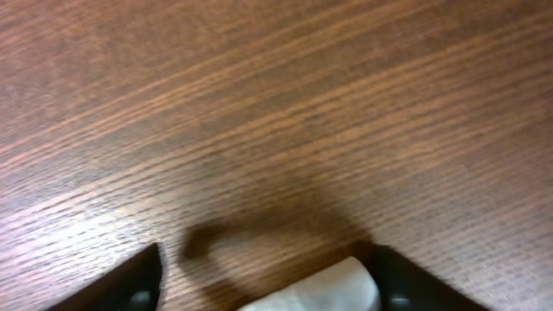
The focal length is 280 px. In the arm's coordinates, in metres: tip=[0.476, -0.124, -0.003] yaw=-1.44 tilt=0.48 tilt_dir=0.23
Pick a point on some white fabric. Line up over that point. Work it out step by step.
White fabric: at (339, 289)
Going straight down, the gripper lands at: (274, 251)
Gap right in the picture ≈ 0.021 m
Gap up in the picture ≈ -0.008 m
Picture right, in the arm's axes = (cos(yaw), sin(yaw)) = (cos(-1.44), sin(-1.44)) = (0.130, -0.991)
Picture up, in the arm's axes = (-sin(yaw), cos(yaw)) = (0.991, 0.130)
Move = gap right · picture right + gap up · picture up = 0.021 · (0.130, -0.991) + (-0.008) · (0.991, 0.130) = (-0.005, -0.022) m
New position = tip + move = (0.476, -0.124) + (-0.005, -0.022) = (0.471, -0.146) m
Distance to move = √((-0.005)² + (-0.022)²) = 0.023 m
Lined up already (within 0.02 m)? 0.023 ≥ 0.02, so no
